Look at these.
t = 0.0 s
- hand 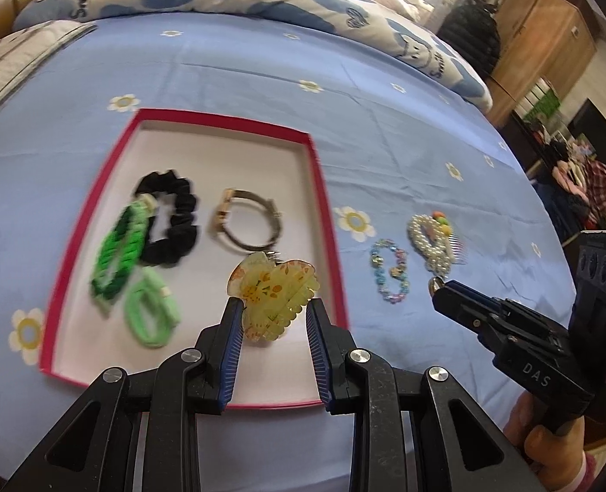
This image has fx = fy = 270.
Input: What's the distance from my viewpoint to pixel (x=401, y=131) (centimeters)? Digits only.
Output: 45.8
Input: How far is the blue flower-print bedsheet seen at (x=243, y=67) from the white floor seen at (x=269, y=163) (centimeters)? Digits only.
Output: 25.5
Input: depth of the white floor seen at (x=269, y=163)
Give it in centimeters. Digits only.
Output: 29.0
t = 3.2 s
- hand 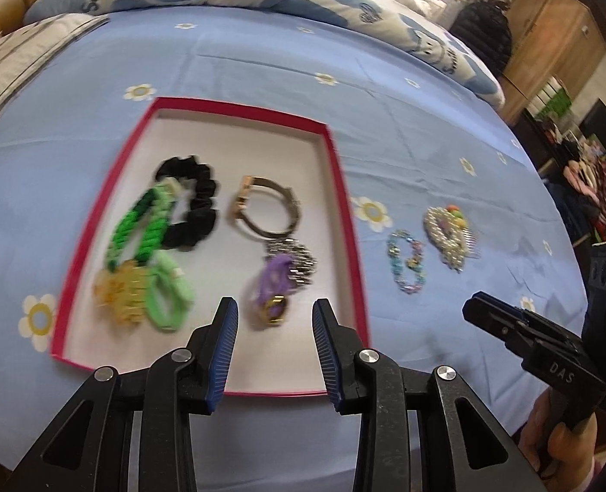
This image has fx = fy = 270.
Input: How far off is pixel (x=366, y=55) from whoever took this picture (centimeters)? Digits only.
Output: 58.3
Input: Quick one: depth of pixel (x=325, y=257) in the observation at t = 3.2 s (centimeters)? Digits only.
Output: 23.5
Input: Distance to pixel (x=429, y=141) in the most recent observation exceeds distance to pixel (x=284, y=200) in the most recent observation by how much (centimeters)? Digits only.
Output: 18.1
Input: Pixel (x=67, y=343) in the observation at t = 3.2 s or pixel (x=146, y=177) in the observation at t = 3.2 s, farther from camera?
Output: pixel (x=146, y=177) in the observation at t = 3.2 s
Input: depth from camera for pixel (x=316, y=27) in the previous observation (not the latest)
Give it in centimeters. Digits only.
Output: 62.4
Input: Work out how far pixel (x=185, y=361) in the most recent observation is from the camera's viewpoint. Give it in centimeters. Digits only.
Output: 7.2
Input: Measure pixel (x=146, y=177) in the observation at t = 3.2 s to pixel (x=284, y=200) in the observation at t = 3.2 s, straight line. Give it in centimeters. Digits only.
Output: 13.6
